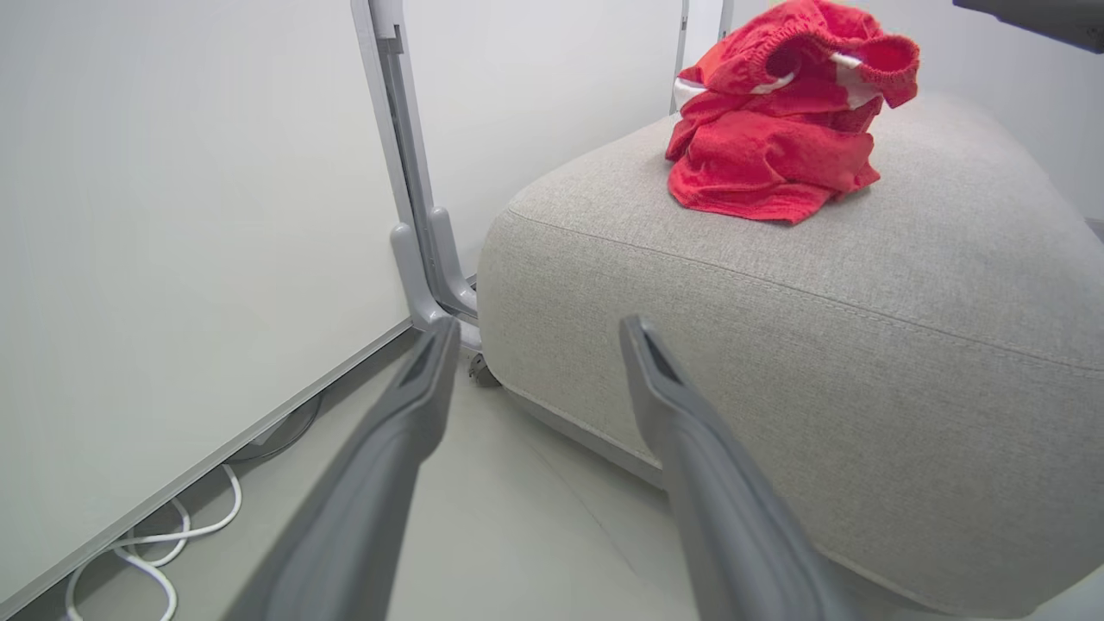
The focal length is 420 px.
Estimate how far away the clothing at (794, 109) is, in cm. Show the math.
Actual span ≈ 16.1 cm
Edge pixels: (675, 94), (871, 120)
Span in the image = √((871 - 675)² + (120 - 94)²) = 198 px
Distance from the camera = focal length · actual span / span in the image = 420 · 16.1 / 198 = 34.2 cm
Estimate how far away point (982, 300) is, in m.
0.253
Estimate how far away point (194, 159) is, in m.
0.405
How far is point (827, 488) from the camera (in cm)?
31.0
